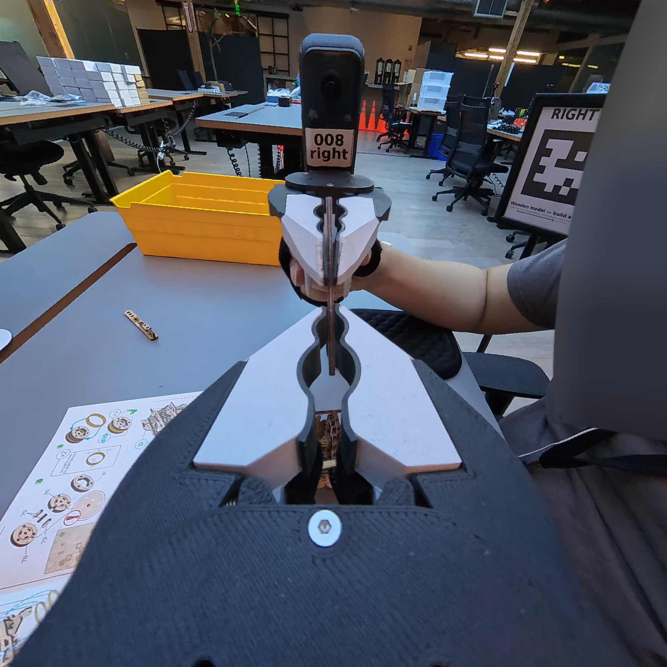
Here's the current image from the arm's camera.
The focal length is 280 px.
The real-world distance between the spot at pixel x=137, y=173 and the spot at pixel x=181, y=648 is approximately four hundred seventy-one centimetres.
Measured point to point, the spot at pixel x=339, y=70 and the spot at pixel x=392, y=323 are twenty-nine centimetres apart.
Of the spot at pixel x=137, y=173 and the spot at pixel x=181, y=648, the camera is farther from the spot at pixel x=137, y=173.
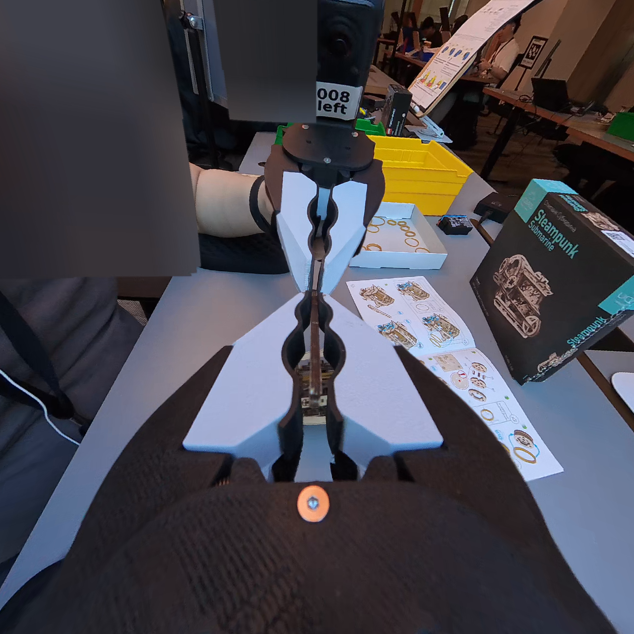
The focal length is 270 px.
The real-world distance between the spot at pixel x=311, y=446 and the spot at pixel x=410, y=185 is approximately fifty-three centimetres.
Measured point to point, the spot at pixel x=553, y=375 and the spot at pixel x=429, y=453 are forty centimetres apart.
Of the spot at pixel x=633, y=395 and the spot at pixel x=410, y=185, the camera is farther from the spot at pixel x=410, y=185.
